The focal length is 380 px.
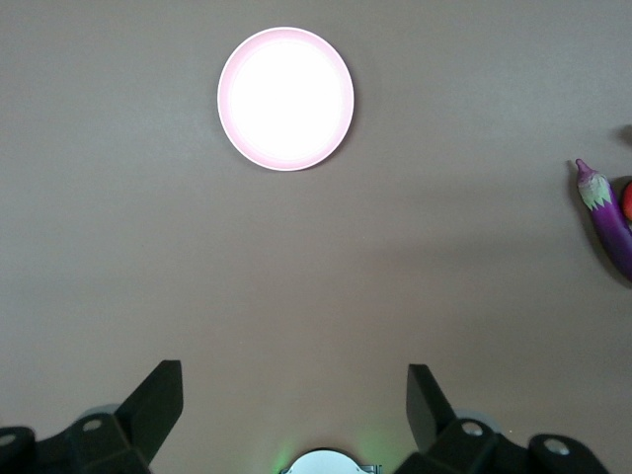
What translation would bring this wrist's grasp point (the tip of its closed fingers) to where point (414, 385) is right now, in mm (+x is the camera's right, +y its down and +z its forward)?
(45, -10, -25)

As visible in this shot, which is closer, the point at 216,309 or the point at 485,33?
the point at 485,33

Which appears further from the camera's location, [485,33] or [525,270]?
[525,270]

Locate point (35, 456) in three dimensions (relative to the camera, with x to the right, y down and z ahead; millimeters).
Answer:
(-73, 56, 98)

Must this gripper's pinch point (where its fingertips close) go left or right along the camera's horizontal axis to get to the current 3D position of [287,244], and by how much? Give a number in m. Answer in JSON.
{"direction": "left", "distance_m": 0.040}

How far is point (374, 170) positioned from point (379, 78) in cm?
13.4

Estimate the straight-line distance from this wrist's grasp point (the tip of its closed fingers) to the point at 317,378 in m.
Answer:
0.54

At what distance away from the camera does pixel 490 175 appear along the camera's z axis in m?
0.59

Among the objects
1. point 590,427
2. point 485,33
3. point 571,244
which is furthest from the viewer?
point 590,427

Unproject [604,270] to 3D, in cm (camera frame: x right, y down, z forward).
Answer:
(46.4, 4.7, 61.5)

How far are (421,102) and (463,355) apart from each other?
424 millimetres

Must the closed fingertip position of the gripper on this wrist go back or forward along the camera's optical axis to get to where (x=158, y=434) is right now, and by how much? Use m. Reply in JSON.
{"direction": "back", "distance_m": 0.035}

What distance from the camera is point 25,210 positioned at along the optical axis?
62.3cm

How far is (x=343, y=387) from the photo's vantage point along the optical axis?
67.6 centimetres

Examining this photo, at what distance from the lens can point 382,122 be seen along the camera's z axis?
1.885ft

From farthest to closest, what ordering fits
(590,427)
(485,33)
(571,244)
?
(590,427) > (571,244) > (485,33)

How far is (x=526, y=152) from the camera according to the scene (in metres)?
0.58

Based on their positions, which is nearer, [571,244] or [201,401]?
[571,244]

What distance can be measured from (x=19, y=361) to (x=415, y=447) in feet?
2.42

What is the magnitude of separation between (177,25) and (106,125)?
0.19 meters

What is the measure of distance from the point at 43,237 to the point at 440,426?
71.9 centimetres

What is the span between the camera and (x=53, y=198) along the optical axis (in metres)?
0.62

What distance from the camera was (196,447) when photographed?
0.72 m

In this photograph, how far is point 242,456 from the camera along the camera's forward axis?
2.354 ft

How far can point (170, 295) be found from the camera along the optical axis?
25.54 inches

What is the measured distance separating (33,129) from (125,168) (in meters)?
0.15

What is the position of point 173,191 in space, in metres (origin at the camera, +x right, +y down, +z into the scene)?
(-0.232, -0.080, 0.608)
